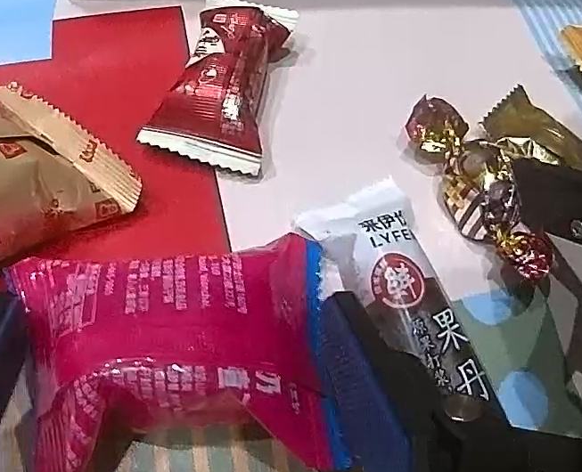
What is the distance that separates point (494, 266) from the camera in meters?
0.150

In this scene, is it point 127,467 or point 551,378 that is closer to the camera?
point 127,467

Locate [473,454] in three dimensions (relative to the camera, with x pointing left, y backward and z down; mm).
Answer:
(-28, -75, 33)

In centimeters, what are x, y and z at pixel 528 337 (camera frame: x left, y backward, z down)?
(-6.6, -14.0, 2.9)

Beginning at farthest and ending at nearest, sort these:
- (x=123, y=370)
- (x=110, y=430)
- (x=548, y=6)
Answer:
(x=548, y=6) > (x=110, y=430) > (x=123, y=370)

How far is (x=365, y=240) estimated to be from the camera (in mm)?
128

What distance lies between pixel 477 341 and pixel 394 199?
45 millimetres

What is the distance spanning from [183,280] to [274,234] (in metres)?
0.042

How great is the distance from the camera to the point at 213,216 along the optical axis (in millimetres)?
145

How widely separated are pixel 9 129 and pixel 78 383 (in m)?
0.067

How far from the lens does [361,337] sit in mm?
104

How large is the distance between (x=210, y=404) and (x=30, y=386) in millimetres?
48

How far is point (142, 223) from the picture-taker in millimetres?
141

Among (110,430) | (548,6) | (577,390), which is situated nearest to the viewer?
(110,430)

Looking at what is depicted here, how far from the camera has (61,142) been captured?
14.2cm

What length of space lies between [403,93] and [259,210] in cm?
6.8

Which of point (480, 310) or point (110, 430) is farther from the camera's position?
point (480, 310)

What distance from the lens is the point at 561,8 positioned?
220mm

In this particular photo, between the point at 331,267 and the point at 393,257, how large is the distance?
16 mm

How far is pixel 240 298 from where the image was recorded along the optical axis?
10.8 centimetres

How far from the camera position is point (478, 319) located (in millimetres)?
141

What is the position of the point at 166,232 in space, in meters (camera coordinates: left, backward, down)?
(0.032, -0.140, -0.001)
